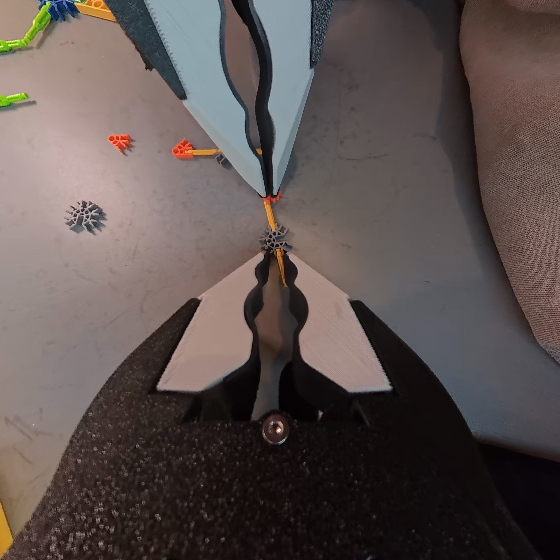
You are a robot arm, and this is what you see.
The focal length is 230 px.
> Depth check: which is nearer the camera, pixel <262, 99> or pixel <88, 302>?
pixel <262, 99>
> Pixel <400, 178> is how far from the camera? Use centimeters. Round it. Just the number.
17
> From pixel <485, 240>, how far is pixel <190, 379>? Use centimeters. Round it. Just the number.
19
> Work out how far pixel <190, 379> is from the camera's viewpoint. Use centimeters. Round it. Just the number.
7
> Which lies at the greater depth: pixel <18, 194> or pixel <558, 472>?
pixel <18, 194>
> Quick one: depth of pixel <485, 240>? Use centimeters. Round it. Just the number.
16
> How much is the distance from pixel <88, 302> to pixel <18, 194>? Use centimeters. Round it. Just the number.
10
